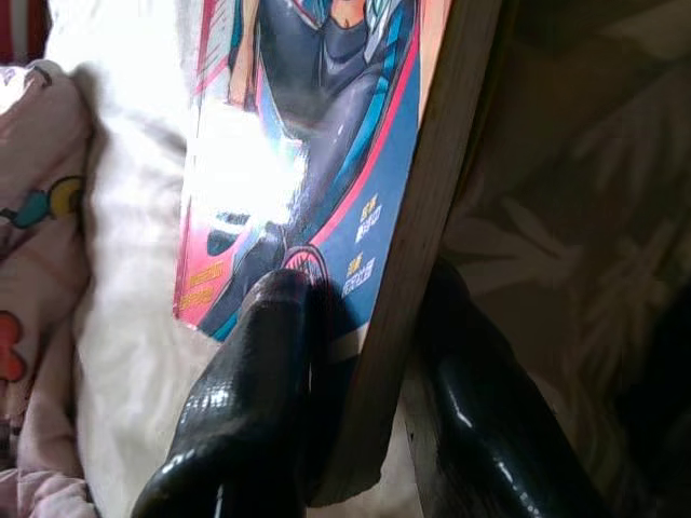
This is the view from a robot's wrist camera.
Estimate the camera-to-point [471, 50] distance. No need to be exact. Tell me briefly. Looks like 7 centimetres.
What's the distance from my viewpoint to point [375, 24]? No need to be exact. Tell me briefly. Estimated at 10 centimetres.
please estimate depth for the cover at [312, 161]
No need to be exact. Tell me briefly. Around 12 centimetres.
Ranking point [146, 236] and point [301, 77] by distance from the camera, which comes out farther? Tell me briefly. Point [146, 236] is more distant.
